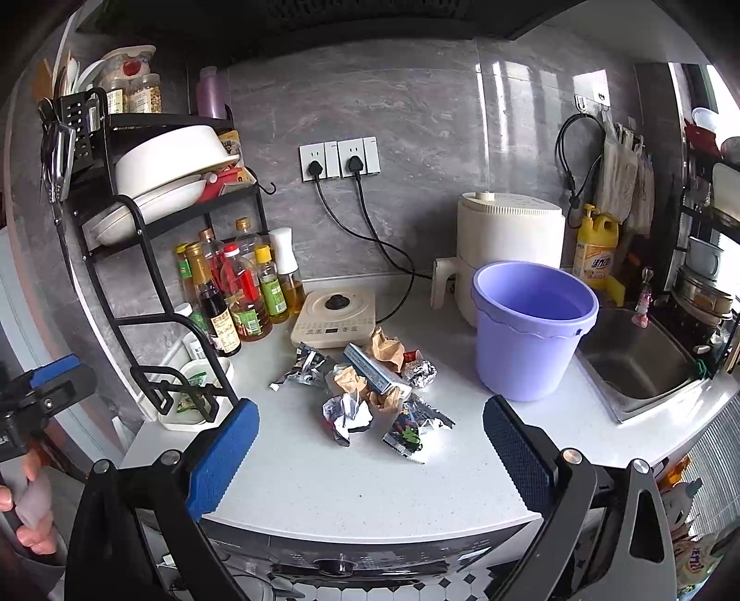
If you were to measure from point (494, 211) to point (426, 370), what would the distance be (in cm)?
28.4

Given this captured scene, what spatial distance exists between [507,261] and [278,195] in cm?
52.3

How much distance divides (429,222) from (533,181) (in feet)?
0.98

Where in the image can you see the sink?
(638, 365)

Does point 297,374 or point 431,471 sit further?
point 297,374

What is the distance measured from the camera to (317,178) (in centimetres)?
57.9

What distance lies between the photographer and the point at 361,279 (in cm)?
71.7

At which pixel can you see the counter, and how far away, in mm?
(370, 486), 306 mm

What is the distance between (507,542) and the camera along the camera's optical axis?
0.969 ft

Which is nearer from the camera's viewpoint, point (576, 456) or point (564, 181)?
point (576, 456)

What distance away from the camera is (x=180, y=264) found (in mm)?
489

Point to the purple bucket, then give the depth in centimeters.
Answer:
(532, 328), 29.1 centimeters

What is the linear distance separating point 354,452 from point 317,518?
0.11 meters

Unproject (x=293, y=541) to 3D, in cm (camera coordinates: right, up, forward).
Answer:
(-10.2, -29.9, 27.9)

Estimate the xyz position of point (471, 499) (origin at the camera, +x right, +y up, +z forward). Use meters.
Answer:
(0.120, -0.217, 0.271)

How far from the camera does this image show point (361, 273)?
71.9 centimetres

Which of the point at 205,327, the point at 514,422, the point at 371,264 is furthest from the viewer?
the point at 371,264

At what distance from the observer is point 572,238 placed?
626 mm

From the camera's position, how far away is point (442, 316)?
0.61 metres

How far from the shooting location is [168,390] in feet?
1.26
